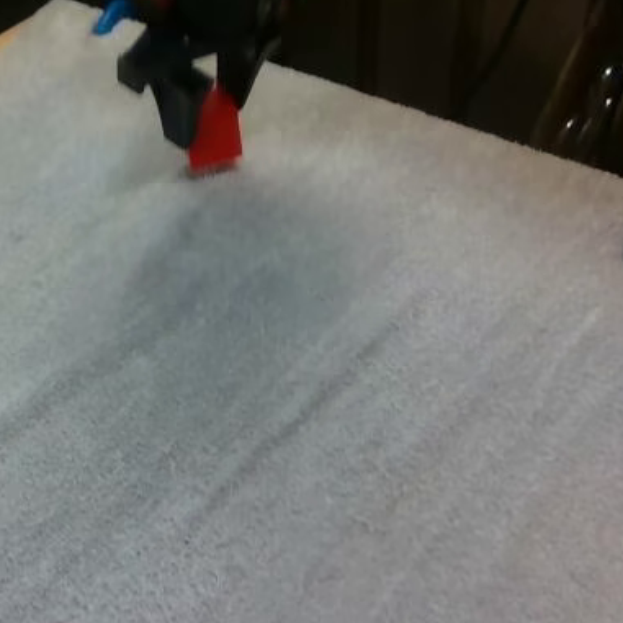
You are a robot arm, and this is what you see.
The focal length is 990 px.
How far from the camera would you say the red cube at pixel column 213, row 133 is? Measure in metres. 0.626 metres
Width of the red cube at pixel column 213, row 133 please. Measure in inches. 1.1 inches
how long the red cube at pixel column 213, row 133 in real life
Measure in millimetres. 56 millimetres
